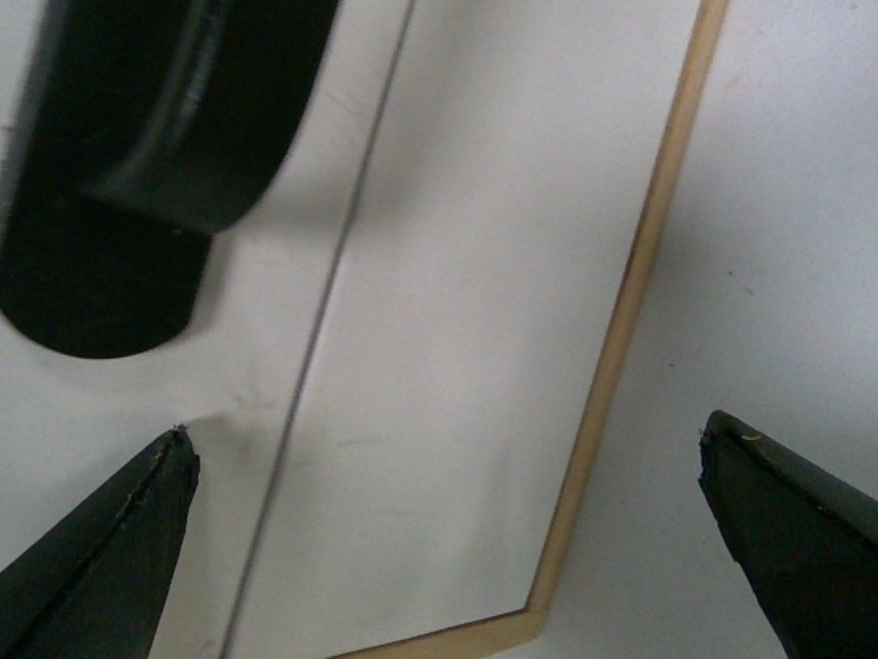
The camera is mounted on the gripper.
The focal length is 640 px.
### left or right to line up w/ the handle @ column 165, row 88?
left

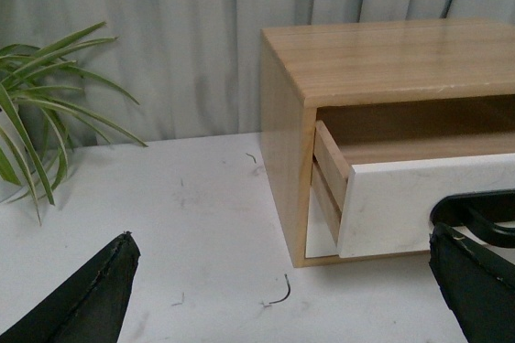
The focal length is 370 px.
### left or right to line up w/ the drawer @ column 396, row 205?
right

